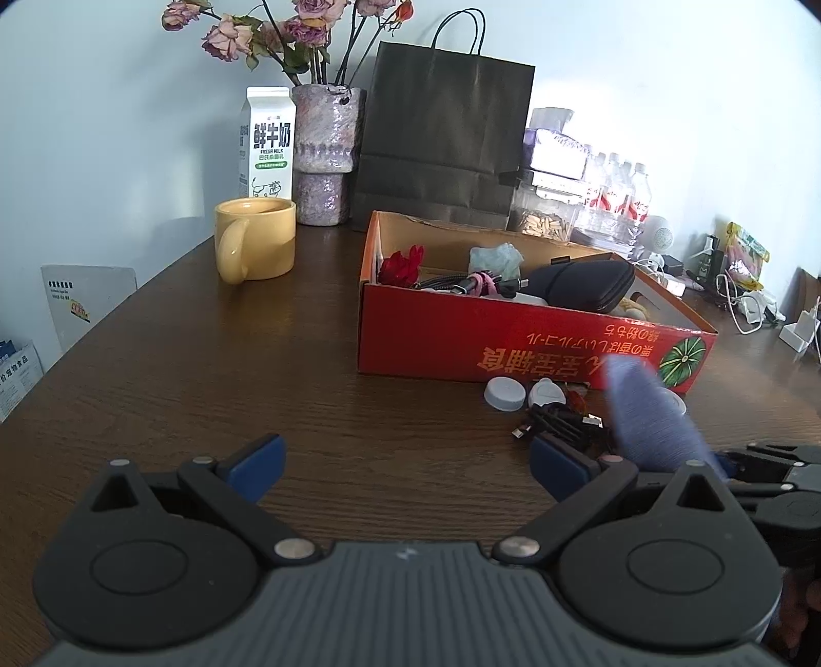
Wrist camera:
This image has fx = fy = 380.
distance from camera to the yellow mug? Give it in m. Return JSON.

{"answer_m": 0.371}

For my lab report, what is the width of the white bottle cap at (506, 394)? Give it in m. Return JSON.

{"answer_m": 0.029}

